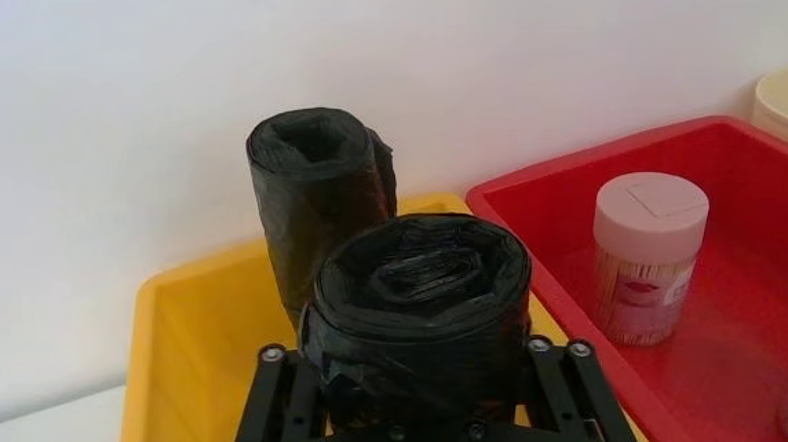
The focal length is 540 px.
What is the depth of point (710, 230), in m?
0.372
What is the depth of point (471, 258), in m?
0.138
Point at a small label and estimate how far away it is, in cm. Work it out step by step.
Position in the image: (648, 304)
Edges: (614, 306), (684, 298)
Apparent size = √((684 - 614)² + (306 - 298)²) = 70 px
Physical size ≈ 3.5 cm
Distance from the camera = focal length · physical size / apparent size = 540 · 3.5 / 70 = 27.0 cm
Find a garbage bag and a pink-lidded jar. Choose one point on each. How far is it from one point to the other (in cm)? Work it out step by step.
Garbage bag: pixel (323, 181), depth ≈ 16.7 cm
Pink-lidded jar: pixel (650, 215), depth ≈ 25.8 cm
Difference in the image plane ≈ 14.2 cm
Depth difference = 25.8 - 16.7 = 9.1 cm
Straight-line distance = √(difference in the image plane² + depth difference²) = √(14.2² + 9.1²) = 16.9 cm
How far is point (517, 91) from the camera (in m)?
0.306
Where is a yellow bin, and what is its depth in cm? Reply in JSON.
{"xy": [207, 313], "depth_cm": 31.1}
